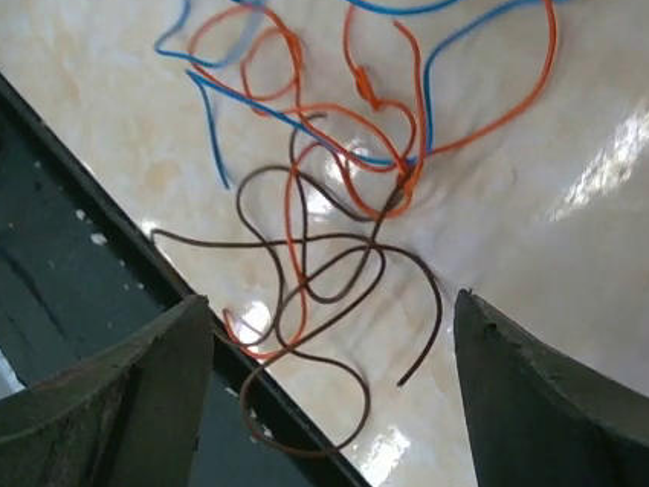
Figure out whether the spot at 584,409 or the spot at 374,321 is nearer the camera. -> the spot at 584,409
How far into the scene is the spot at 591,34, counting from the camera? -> around 16.6 cm
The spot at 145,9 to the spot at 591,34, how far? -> around 19.4 cm
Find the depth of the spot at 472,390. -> around 12.9 cm
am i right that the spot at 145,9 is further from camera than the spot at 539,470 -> yep
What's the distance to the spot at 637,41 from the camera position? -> around 16.0 cm
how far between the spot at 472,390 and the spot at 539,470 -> around 4.3 cm
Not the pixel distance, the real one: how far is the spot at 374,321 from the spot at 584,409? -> around 14.0 cm
